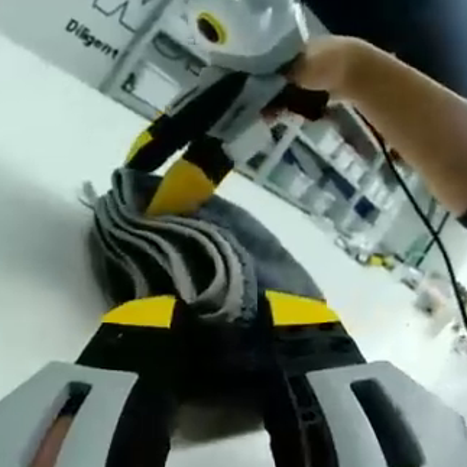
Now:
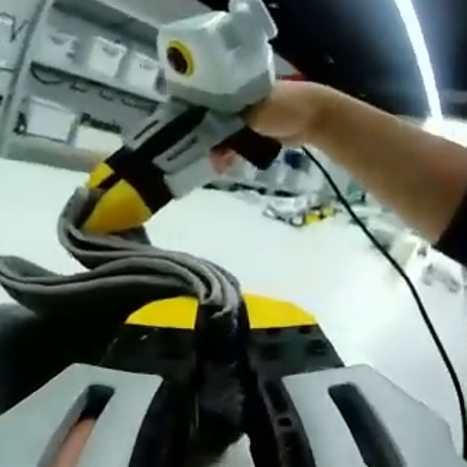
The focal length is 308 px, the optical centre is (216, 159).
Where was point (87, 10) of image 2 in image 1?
hidden
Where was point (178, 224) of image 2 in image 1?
[271, 219]
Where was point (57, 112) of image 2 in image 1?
[167, 84]
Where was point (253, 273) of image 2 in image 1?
[331, 280]
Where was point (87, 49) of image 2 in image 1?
hidden
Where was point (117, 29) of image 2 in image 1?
hidden
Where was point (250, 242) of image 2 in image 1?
[327, 257]
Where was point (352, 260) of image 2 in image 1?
[402, 307]
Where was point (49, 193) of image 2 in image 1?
hidden
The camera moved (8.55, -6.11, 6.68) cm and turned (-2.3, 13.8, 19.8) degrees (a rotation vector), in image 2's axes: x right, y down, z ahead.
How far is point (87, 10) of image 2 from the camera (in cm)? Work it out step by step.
In image 1: hidden, so can't triangulate
Depth ~ 214.7 cm
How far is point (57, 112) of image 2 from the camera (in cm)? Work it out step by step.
In image 1: (167, 84)
Lens distortion: too large to triangulate
Depth ~ 211.8 cm
